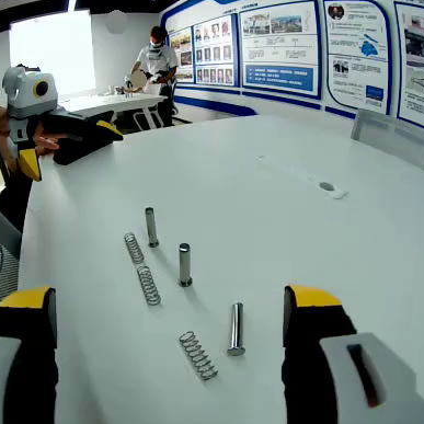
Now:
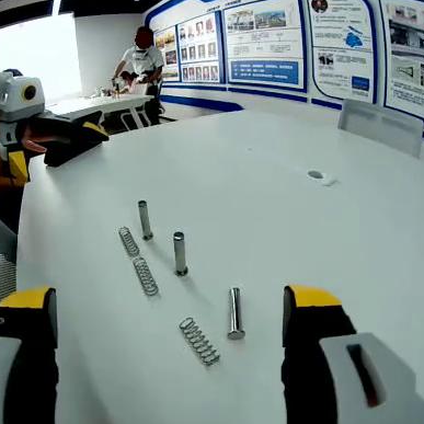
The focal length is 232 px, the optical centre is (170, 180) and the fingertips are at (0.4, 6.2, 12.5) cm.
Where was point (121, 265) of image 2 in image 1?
[124, 271]
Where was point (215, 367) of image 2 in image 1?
[213, 382]
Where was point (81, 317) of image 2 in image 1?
[82, 317]
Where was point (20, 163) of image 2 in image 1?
[31, 161]
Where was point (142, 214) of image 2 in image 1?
[149, 220]
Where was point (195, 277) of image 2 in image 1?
[198, 288]
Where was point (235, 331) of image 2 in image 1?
[235, 348]
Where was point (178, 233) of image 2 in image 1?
[183, 245]
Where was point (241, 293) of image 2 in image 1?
[244, 308]
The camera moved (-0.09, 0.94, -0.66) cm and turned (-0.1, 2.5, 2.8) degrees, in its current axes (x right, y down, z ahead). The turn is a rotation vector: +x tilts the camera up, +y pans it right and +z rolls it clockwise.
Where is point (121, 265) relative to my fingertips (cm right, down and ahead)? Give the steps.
Same point in image 1: (124, 271)
Lens distortion: small
Without the rotation = (124, 271) rotated by (0.1, -2.5, -2.8) degrees = (118, 274)
Disparity in y = 274 - 265 = 9 px, too small to triangulate
Depth ≈ 27.7 cm
Right of the camera ≈ -6.3 cm
Down from the camera ≈ 10.8 cm
Offset = (right, down, depth) - fingertips = (-6.3, 10.8, 27.7) - (0.4, 6.2, 12.5) = (-6.7, 4.6, 15.2) cm
Between the fingers? no
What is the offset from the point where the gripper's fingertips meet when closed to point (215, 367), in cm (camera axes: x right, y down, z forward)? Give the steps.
Same point in image 1: (213, 382)
Lens distortion: too large to triangulate
Depth ≈ 15.0 cm
Right of the camera ≈ 3.9 cm
Down from the camera ≈ 16.2 cm
Offset = (right, down, depth) - fingertips = (3.9, 16.2, 15.0) - (0.4, 6.2, 12.5) = (3.5, 10.0, 2.5) cm
Between the fingers? no
